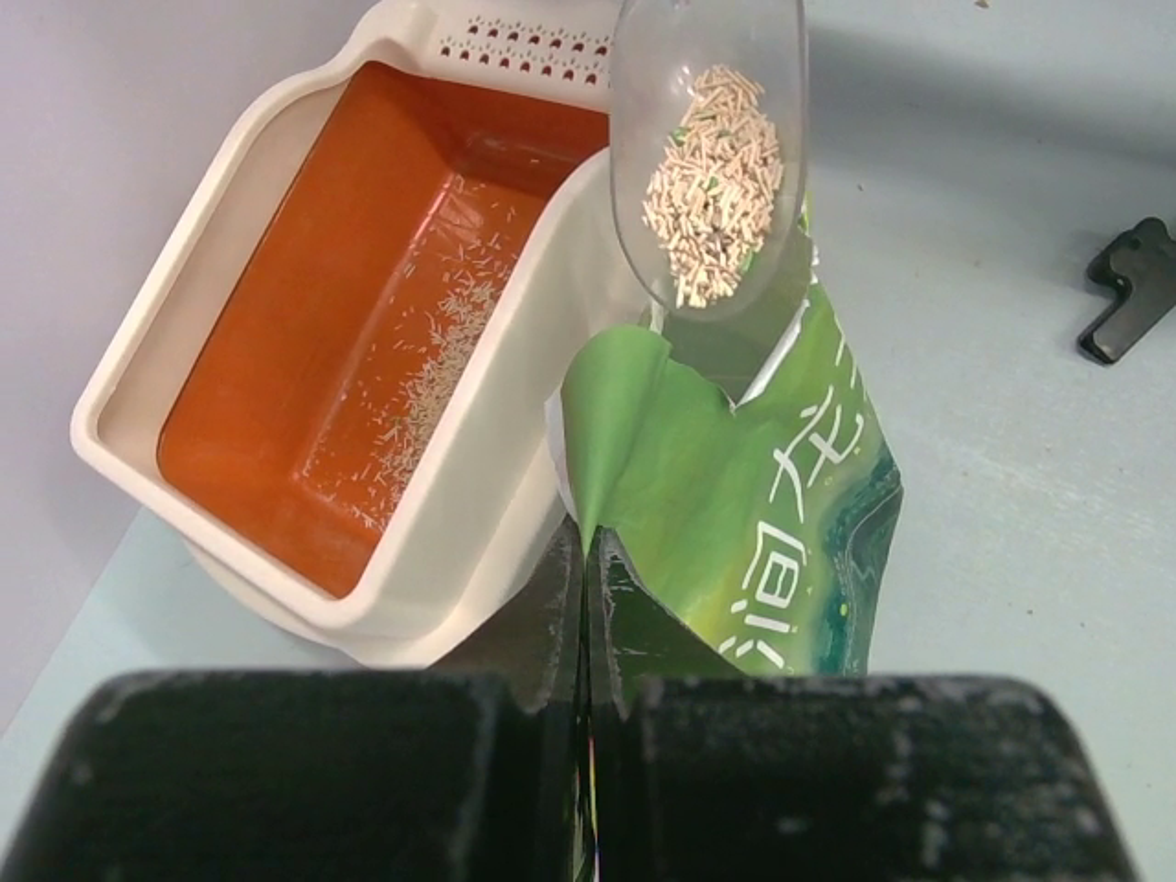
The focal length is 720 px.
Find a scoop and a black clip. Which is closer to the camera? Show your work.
Scoop: at (667, 41), depth ≈ 21.8 cm
Black clip: at (1136, 265), depth ≈ 37.1 cm
Depths: 21.8 < 37.1
Answer: scoop
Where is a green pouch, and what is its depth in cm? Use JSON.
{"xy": [754, 513], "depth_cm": 20.9}
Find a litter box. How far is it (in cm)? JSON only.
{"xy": [397, 192], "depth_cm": 52.7}
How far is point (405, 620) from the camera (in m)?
0.331
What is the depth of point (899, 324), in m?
0.421
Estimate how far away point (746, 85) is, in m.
0.209
